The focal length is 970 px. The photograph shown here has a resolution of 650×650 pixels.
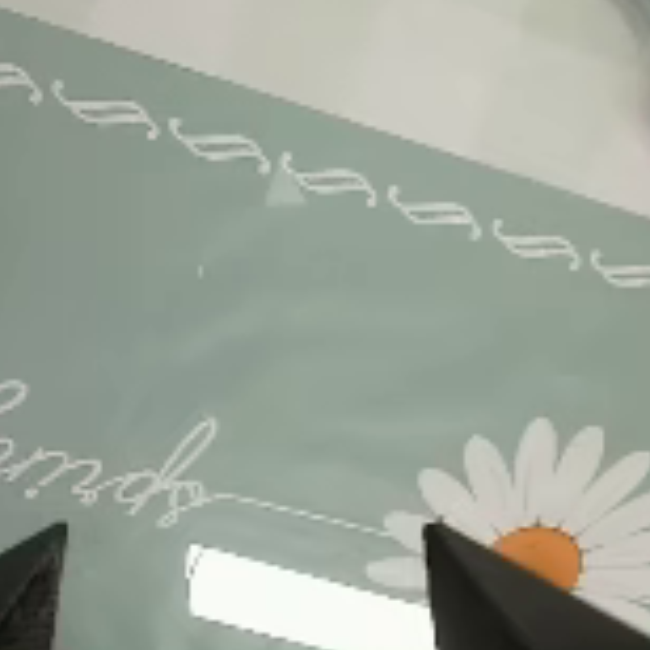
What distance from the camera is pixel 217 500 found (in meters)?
0.339

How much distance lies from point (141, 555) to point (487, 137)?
186mm

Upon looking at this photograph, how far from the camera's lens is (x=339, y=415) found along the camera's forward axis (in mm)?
333

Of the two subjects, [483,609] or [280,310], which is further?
[280,310]

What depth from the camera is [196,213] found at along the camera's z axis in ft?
0.986

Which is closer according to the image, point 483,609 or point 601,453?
point 483,609

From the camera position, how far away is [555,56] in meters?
0.298

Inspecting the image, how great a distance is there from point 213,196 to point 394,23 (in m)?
0.073

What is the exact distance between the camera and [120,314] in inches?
12.17

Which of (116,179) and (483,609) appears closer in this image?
(483,609)

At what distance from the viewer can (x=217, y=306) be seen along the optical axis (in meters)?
0.313

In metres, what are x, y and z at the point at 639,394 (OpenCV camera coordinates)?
(0.108, 0.024, 0.345)

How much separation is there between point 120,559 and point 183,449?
5.1cm

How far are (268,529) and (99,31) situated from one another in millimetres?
178

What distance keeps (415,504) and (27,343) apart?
14.8 cm

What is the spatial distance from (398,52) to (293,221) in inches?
2.31

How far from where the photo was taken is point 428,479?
346mm

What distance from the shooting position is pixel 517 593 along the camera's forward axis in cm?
16.0

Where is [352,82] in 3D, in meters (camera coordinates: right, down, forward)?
(0.008, -0.072, 0.292)

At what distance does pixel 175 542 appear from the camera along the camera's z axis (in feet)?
1.127

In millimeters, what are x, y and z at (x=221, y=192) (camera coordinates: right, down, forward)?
(-32, -41, 299)
